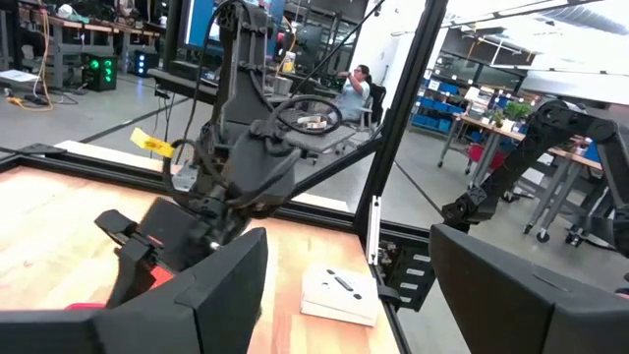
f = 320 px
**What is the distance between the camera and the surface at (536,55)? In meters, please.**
4.689 m.

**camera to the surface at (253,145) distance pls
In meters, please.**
0.295 m.

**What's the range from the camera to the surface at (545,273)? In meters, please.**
0.069 m.

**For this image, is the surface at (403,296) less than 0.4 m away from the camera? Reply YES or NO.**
NO.

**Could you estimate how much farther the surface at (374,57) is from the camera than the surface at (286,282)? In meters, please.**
4.219 m.

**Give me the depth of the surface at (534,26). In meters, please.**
4.560 m.

